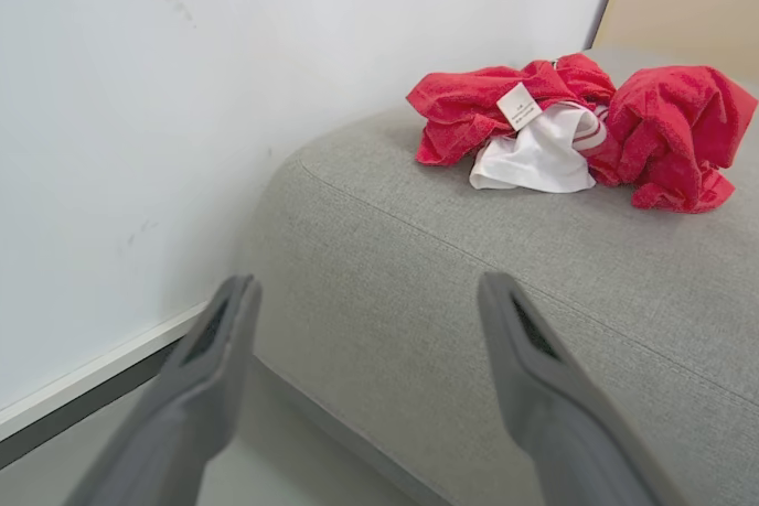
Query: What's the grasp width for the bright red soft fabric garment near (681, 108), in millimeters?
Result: 112 mm
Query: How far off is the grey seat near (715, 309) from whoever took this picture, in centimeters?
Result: 37.3 cm
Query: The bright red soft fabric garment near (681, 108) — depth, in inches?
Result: 16.3 in
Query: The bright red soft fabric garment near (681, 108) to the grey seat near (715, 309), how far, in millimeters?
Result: 158 mm
